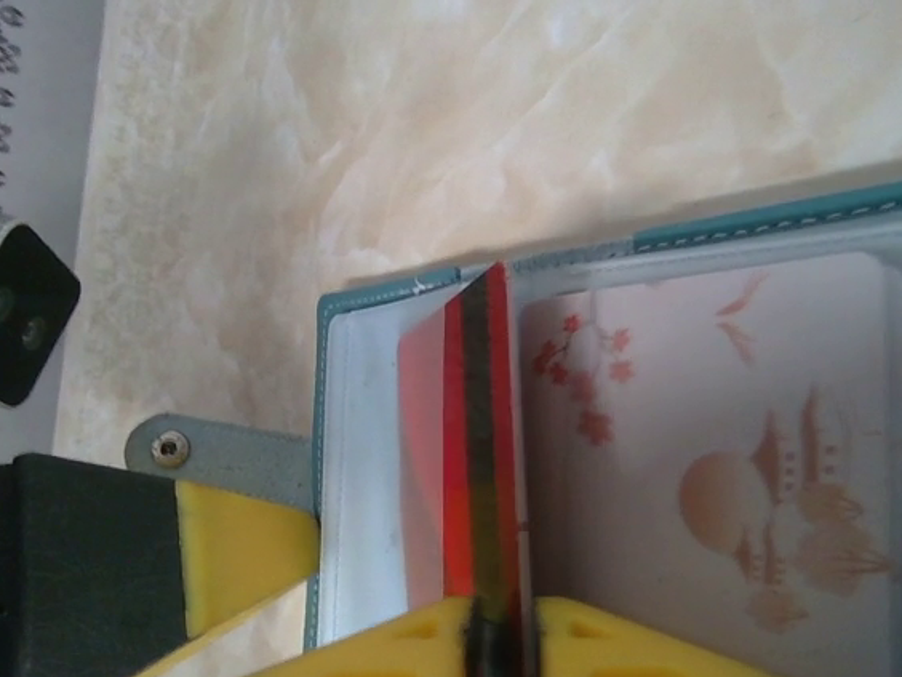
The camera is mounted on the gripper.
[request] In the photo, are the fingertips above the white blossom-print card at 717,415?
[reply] no
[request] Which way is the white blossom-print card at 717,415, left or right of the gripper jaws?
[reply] right
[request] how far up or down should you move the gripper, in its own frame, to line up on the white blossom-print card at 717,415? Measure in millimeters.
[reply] 31 mm up
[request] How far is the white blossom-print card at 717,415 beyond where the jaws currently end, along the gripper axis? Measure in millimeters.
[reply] 10 mm
